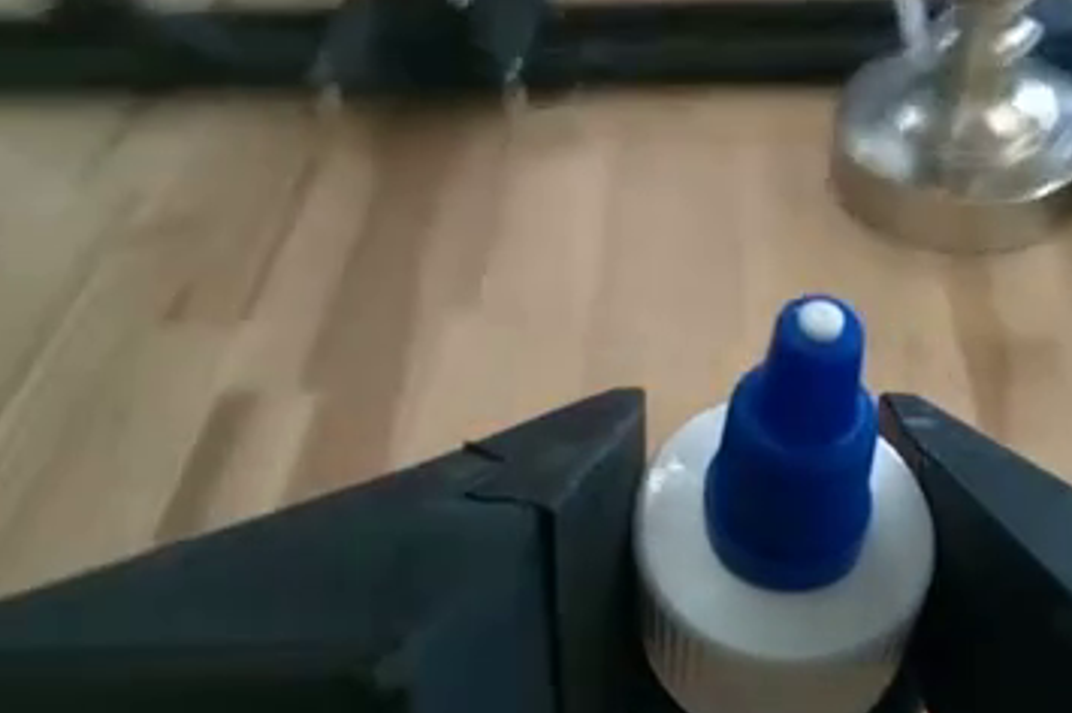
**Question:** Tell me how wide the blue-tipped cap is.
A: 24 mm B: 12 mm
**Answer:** B

